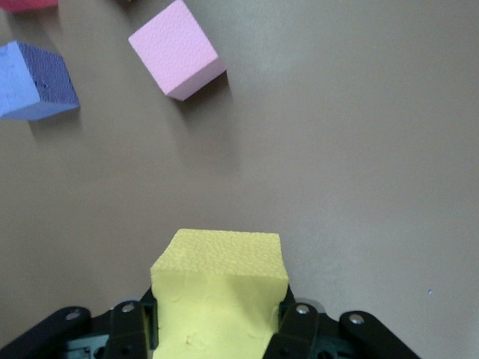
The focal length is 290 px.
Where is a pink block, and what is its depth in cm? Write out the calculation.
Position in the image: (172, 45)
Opposite edges: (153, 18), (200, 87)
Size in pixels = sqrt((200 - 153)^2 + (87 - 18)^2) = 83 px
True size: about 7.6 cm
Distance = focal length * true size / size in pixels = 290 * 7.6 / 83 = 26.6 cm
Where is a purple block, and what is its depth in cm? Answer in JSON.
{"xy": [37, 91], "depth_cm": 28.0}
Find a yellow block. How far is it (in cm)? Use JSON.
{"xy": [220, 280], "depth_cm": 11.8}
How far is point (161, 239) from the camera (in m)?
0.363
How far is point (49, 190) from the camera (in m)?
0.362
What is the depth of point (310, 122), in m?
0.320
